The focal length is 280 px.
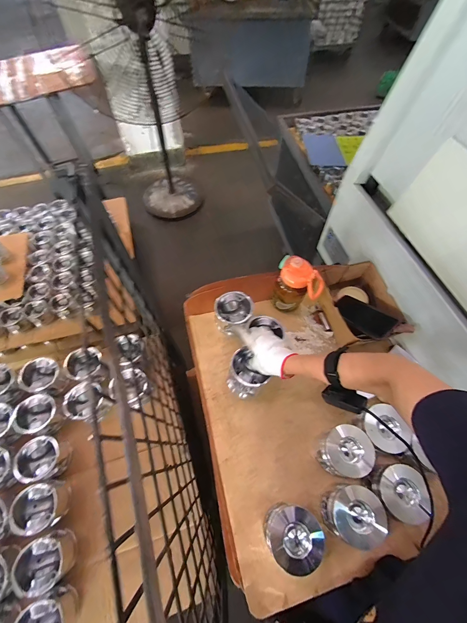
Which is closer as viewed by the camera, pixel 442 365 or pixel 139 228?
pixel 442 365

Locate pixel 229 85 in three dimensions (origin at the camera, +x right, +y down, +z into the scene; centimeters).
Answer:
(-1.5, -83.4, 102.1)

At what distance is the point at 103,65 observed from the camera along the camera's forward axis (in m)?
1.49

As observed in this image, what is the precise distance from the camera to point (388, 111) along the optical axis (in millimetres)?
653

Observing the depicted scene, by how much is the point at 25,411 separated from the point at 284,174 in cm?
147.0

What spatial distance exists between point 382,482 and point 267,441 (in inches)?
9.22

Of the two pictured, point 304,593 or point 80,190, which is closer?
point 304,593

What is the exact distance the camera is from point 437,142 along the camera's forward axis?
1.760ft

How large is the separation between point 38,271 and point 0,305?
218 millimetres

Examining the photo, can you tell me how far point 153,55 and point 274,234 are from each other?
3.970ft

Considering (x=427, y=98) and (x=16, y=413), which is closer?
(x=427, y=98)

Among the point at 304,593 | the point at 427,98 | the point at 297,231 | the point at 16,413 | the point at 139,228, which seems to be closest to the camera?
the point at 304,593

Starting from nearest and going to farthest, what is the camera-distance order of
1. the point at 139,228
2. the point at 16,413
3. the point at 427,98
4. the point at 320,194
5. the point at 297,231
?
the point at 427,98, the point at 16,413, the point at 320,194, the point at 297,231, the point at 139,228

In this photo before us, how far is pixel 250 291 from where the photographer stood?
2.751ft

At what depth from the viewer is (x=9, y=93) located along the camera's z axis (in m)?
1.35

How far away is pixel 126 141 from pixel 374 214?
1.88m

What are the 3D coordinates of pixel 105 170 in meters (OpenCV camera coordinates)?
(-0.896, -0.981, 1.928)

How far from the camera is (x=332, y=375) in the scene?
458 mm

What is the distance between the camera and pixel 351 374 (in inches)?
16.92

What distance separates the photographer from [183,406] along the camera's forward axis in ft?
3.39

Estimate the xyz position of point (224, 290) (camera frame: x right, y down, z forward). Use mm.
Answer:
(-25, -60, 803)

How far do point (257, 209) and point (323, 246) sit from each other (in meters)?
1.20

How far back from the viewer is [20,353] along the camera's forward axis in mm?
1307
